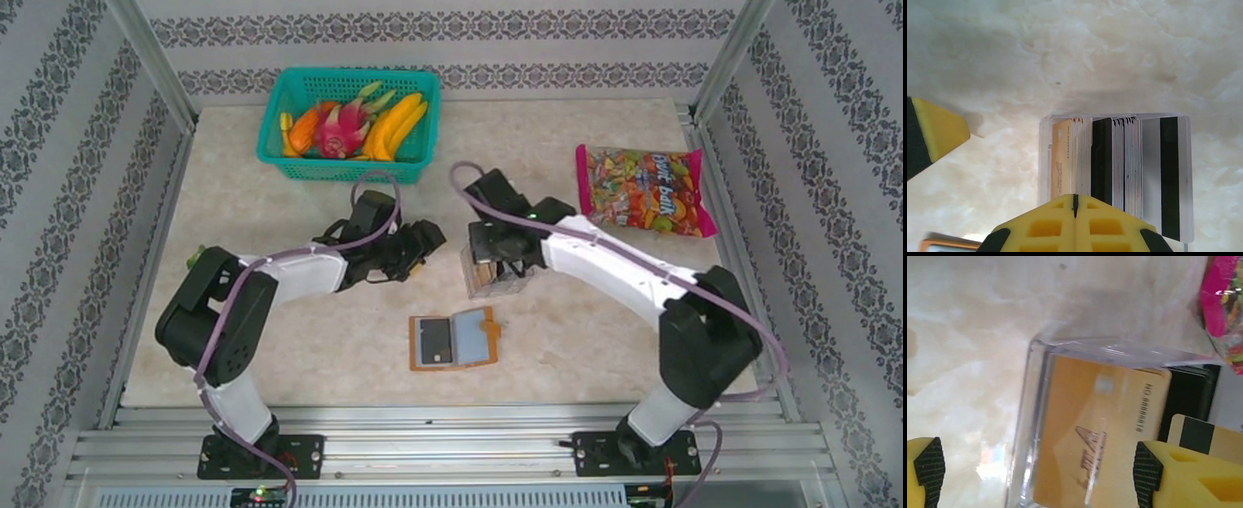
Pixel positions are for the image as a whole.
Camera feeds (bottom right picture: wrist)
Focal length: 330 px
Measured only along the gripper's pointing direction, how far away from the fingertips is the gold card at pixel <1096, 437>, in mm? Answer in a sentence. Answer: Ignoring sideways offset, the gold card at pixel <1096, 437> is ahead of the fingertips along the approach axis by 59 mm.
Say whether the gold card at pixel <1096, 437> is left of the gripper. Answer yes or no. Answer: no
